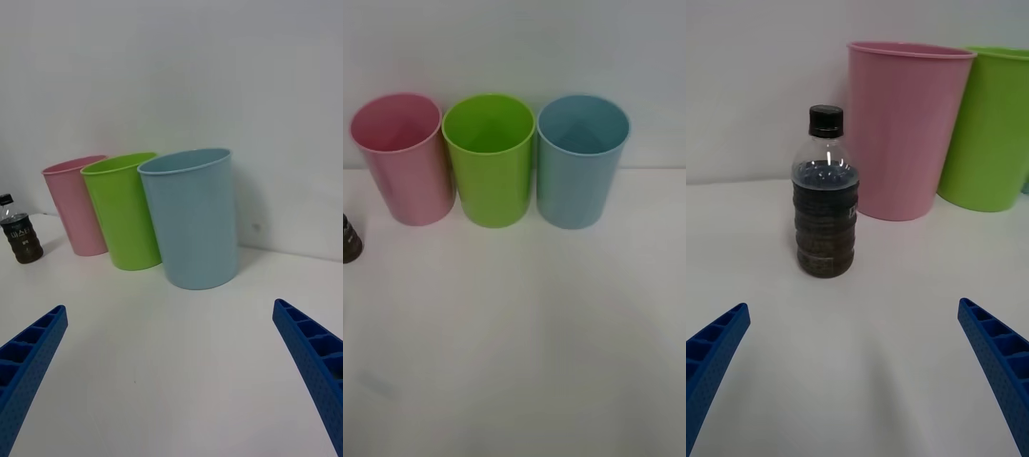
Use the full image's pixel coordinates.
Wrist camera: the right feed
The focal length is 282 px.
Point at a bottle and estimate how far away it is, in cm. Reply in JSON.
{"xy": [825, 206], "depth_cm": 26.7}
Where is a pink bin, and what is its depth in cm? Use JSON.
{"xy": [904, 135], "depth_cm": 35.1}
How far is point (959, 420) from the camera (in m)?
0.202
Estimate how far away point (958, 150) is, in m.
0.437
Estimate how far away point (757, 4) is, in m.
0.375
